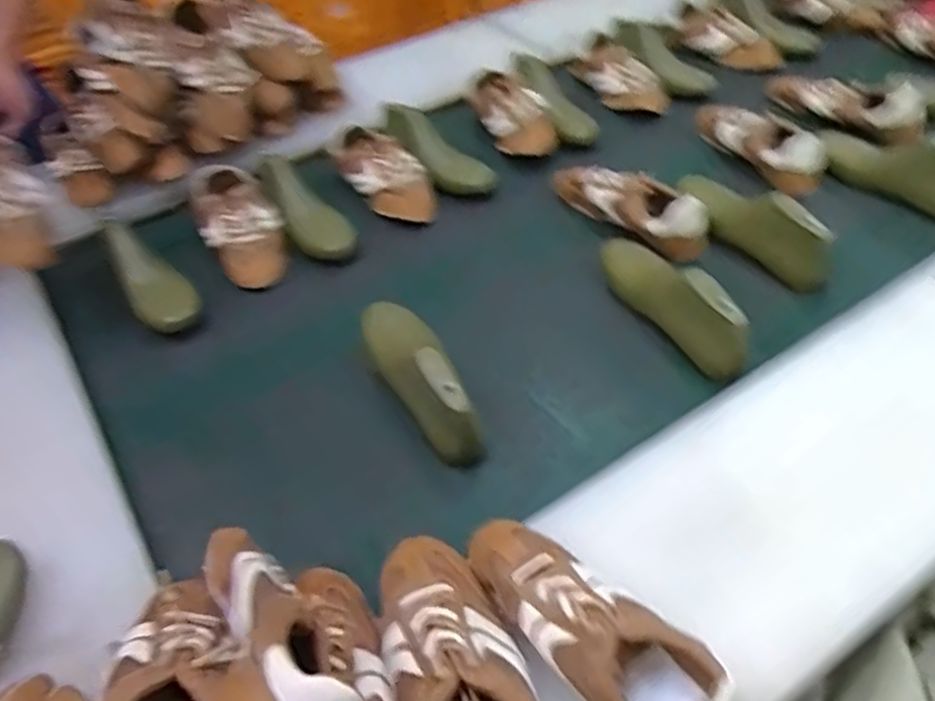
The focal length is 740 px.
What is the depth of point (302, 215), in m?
1.103
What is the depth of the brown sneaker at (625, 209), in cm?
111.4
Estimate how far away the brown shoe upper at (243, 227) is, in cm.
110.0
